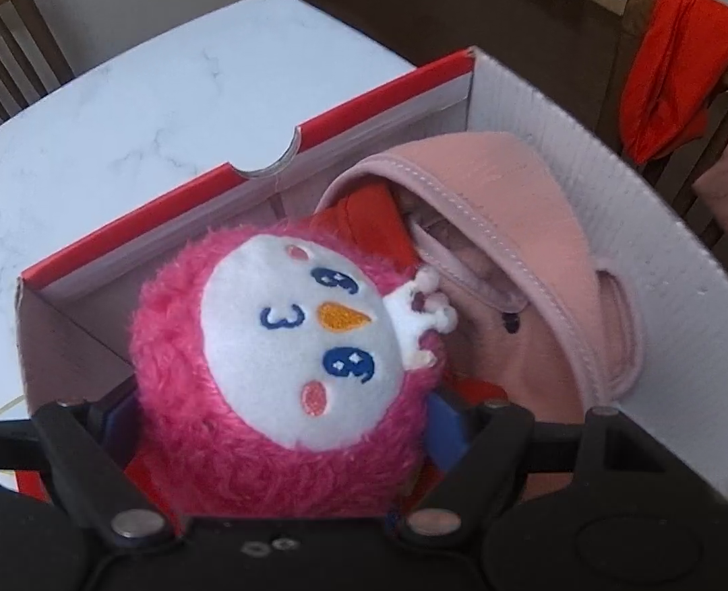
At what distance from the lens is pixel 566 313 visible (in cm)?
15.3

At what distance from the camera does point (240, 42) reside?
0.36 metres

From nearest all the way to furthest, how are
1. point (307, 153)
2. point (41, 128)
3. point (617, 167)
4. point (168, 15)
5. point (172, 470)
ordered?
point (172, 470), point (617, 167), point (307, 153), point (41, 128), point (168, 15)

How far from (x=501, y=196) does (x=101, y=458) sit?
140 mm

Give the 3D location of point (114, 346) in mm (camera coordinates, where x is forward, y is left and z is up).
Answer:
(189, 102, -23)

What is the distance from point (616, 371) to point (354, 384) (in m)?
0.12

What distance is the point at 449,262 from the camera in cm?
17.8

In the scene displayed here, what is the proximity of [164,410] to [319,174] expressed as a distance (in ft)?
0.37

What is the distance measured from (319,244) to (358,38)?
0.930ft

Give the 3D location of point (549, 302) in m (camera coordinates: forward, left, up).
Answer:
(0.155, -0.060, -0.003)

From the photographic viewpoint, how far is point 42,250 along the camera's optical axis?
28.4 centimetres

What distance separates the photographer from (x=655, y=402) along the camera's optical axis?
0.18 metres

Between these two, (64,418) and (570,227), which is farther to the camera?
(570,227)

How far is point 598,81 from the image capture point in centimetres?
132.2

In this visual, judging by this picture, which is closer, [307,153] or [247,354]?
[247,354]

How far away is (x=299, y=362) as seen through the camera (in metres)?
0.11

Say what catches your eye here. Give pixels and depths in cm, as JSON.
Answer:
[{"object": "fluffy pink plush bird", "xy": [292, 362], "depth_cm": 11.0}]

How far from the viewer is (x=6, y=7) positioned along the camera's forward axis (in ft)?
2.10
